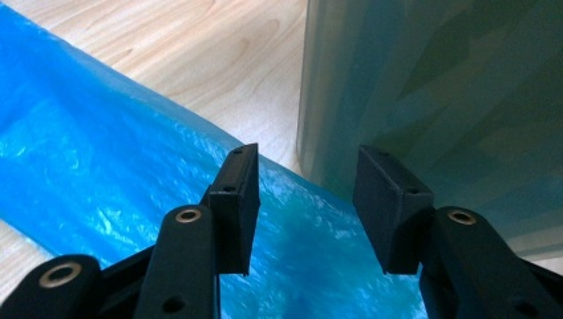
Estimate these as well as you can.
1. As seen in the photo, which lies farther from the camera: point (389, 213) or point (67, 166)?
Point (67, 166).
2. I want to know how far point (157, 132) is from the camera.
About 191 mm.
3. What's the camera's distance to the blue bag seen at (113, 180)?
About 171 mm.
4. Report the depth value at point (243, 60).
About 236 mm.
